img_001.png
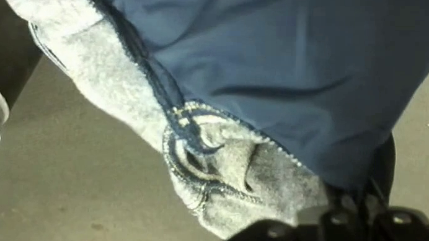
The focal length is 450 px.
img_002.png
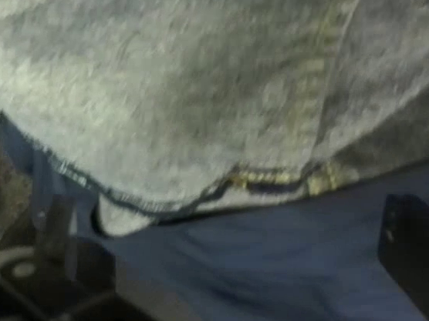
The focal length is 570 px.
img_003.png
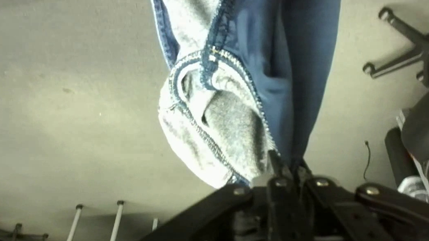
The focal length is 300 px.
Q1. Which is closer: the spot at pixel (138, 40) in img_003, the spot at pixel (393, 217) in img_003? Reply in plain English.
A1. Of the spot at pixel (138, 40) in img_003 and the spot at pixel (393, 217) in img_003, the shallower in depth is the spot at pixel (393, 217) in img_003.

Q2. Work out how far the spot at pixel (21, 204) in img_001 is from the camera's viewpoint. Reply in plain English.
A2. The spot at pixel (21, 204) in img_001 sits 1.9 m from the camera.

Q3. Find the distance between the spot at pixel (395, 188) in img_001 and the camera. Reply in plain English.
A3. In camera coordinates, the spot at pixel (395, 188) in img_001 has a depth of 1.7 m.

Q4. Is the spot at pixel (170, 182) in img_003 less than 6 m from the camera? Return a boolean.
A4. true

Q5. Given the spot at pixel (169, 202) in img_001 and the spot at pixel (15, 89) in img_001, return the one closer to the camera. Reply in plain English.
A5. From the camera's viewpoint, the closer of the spot at pixel (169, 202) in img_001 and the spot at pixel (15, 89) in img_001 is the spot at pixel (15, 89) in img_001.

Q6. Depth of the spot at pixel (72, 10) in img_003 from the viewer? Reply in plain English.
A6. The z-distance from the camera to the spot at pixel (72, 10) in img_003 is 1.6 m.

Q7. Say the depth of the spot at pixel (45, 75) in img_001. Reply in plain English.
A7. The camera is separated from the spot at pixel (45, 75) in img_001 by 1.5 m.

